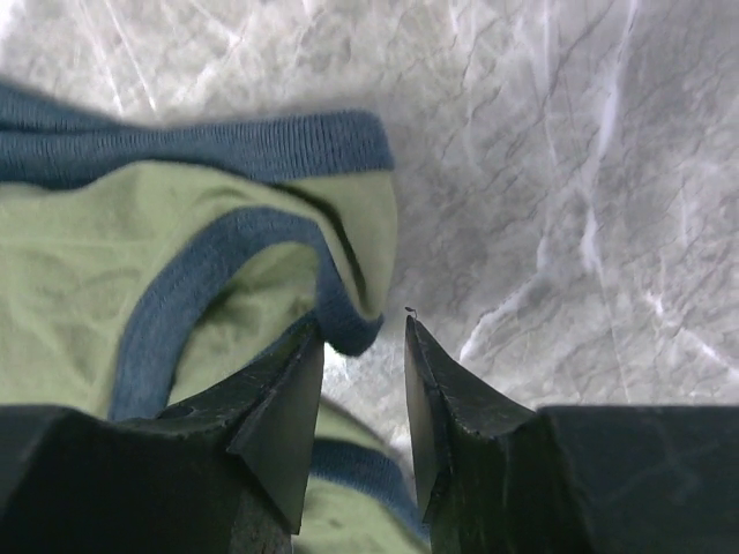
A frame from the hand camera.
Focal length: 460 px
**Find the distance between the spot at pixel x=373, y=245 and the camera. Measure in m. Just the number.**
0.14

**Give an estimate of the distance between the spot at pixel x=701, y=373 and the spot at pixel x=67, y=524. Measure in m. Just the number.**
0.19

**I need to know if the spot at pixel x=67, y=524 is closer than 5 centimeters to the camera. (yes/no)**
Yes.

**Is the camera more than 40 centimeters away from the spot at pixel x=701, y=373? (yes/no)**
No.

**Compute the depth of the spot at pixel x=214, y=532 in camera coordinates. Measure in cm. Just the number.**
6

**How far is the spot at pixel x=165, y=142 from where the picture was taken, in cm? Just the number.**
13

